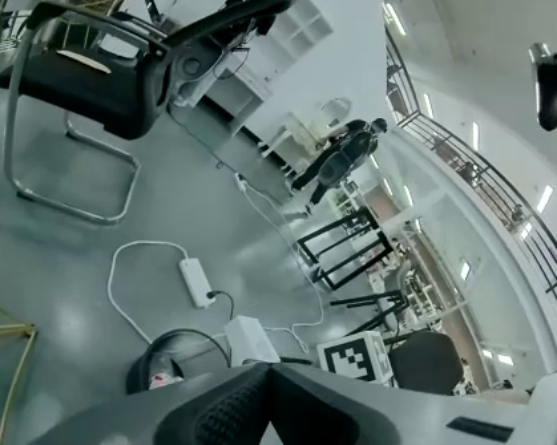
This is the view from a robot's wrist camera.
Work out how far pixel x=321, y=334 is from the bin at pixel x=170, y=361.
1.14 m

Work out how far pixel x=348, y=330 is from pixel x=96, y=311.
2.02 m

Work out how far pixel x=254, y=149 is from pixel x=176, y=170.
1.96 m

